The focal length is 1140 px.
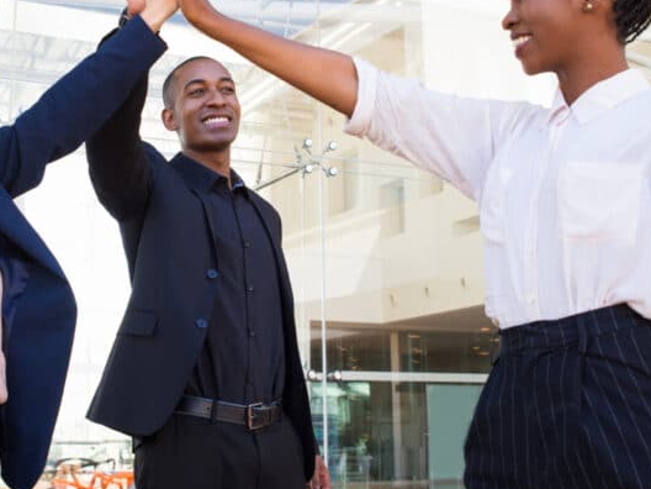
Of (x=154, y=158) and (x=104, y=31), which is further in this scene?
(x=104, y=31)

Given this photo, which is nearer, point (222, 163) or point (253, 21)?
point (222, 163)

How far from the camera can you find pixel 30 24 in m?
4.35

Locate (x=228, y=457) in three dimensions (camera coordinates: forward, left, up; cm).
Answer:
(230, 19, -42)

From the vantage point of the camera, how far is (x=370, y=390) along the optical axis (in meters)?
4.90

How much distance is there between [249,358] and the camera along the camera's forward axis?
2402 millimetres

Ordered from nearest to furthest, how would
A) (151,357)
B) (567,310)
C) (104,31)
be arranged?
(567,310) < (151,357) < (104,31)

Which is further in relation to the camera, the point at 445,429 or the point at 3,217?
the point at 445,429

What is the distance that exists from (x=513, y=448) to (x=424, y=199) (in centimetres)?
388

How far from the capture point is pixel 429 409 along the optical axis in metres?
5.11

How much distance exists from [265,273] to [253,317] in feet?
0.42

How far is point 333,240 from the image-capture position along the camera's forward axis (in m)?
4.86

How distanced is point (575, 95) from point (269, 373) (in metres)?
1.14

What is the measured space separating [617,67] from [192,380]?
1204 mm

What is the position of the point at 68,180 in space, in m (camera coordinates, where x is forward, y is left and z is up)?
(4.36, 0.99, 0.24)

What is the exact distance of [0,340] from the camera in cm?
150

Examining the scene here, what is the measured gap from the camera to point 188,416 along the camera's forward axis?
2326 millimetres

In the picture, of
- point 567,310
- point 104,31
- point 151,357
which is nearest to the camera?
point 567,310

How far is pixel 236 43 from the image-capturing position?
155 centimetres

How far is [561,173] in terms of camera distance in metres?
1.39

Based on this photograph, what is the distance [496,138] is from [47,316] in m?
0.66

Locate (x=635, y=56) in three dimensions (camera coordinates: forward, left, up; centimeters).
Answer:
(649, -174, 106)

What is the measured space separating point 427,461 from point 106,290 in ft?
5.37
